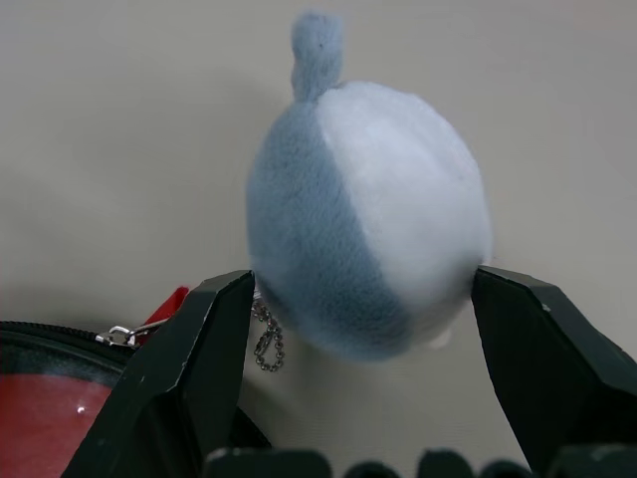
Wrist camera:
Between the plush charm near column 370, row 220 and the point at column 412, row 288, what's the distance? Give it in cm. 1.8 cm
The plush charm near column 370, row 220 is how far from the camera? Give it in cm. 8.2 cm
How far off is the point at column 189, row 350 from whoever took this picture? Give it in cm. 6.4 cm
Need depth of the point at column 267, row 164 from the camera. Give it in cm. 9.4 cm
Checking: how far is the point at column 301, row 114 from the point at column 376, row 226? Give it in cm. 3.2 cm
The point at column 301, row 114 is how far from the camera? Give it in cm. 9.0 cm
What distance is the point at column 412, row 288 from the camera at? Give it in cm. 8.6 cm
